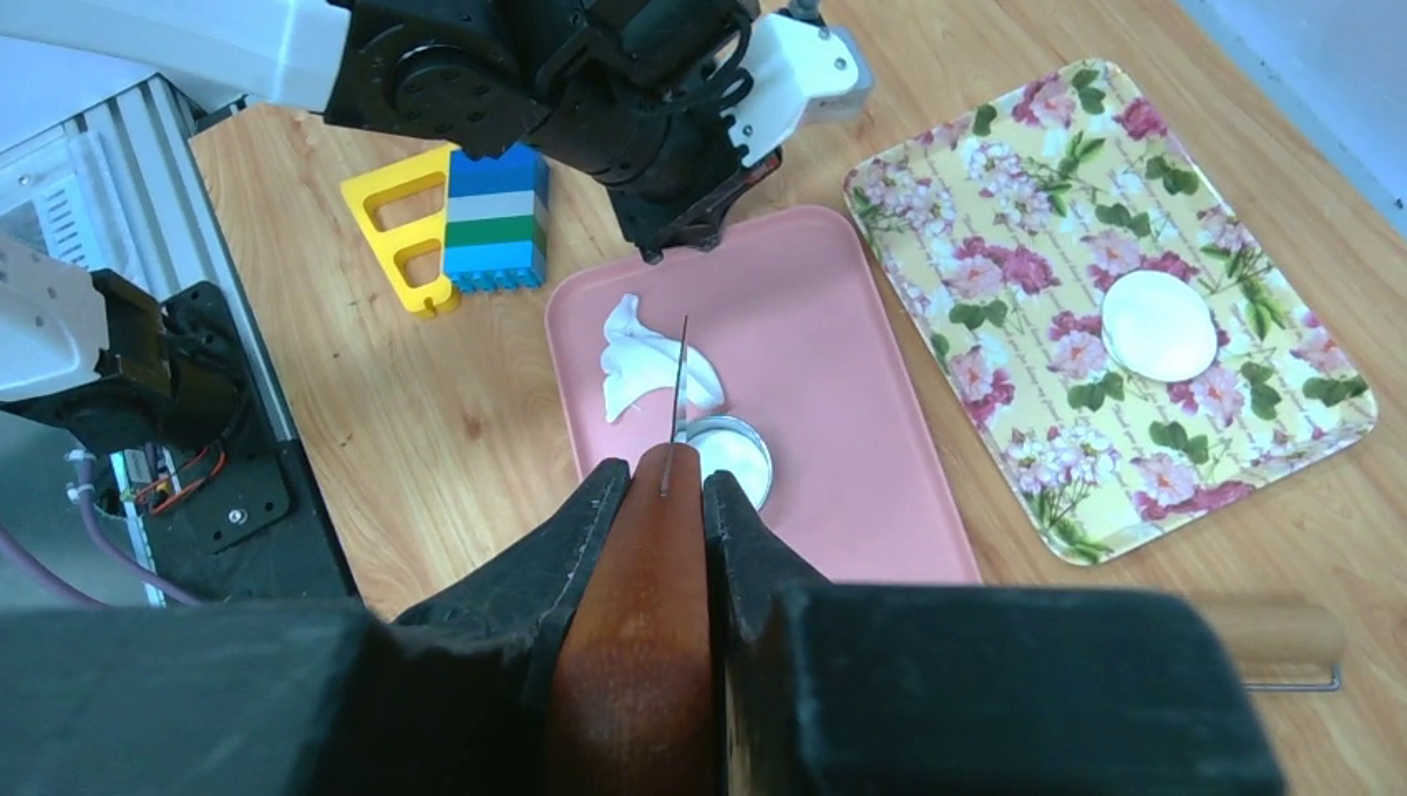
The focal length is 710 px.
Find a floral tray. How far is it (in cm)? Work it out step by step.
Position in the image: (1042, 198)
Endpoints: (992, 102), (1228, 502)
Apparent span = sqrt((1228 - 992)^2 + (502 - 102)^2) = 464 px
Physical span: about 29.9 cm
Distance from the camera = focal length * physical span / apparent span = 710 * 29.9 / 464 = 45.8 cm
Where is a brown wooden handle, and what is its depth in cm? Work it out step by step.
Position in the image: (1273, 634)
Endpoints: (1268, 661), (1269, 603)
Apparent span = sqrt((1269 - 1268)^2 + (661 - 603)^2) = 58 px
Physical span: about 3.1 cm
Distance from the camera = focal length * physical span / apparent span = 710 * 3.1 / 58 = 37.9 cm
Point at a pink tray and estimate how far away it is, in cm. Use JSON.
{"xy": [774, 294], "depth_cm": 48.6}
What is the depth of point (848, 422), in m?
0.459
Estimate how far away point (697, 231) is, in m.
0.457
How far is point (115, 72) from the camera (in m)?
0.580
